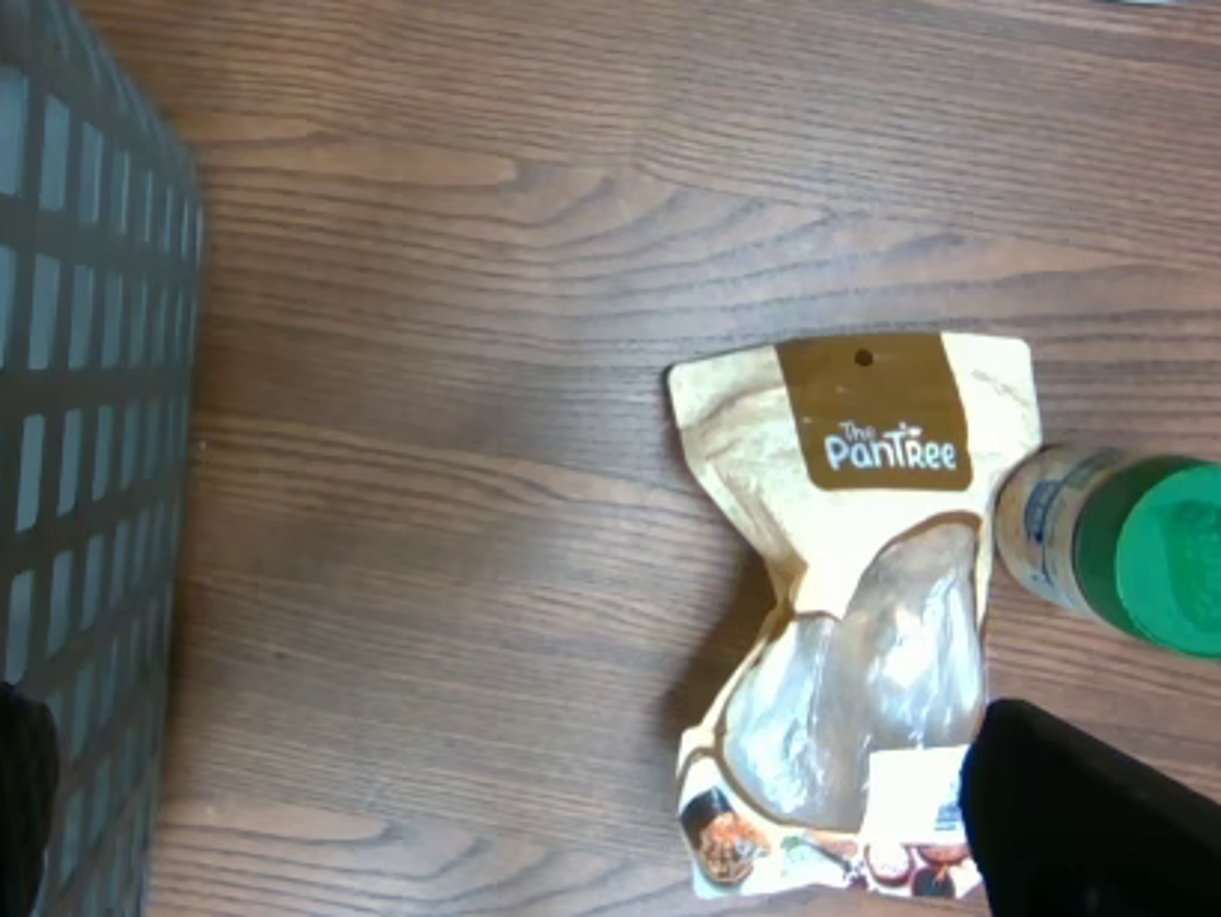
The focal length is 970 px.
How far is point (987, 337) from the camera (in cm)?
39.8
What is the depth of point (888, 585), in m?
0.36
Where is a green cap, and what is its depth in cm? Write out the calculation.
Pixel: (1195, 534)
Opposite edges: (1171, 646), (1216, 464)
Size in pixels = sqrt((1216 - 1171)^2 + (646 - 464)^2) = 187 px
Real size: about 6.3 cm
Distance from the camera = focal length * real size / size in pixels = 970 * 6.3 / 187 = 32.7 cm
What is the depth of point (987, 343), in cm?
39.7
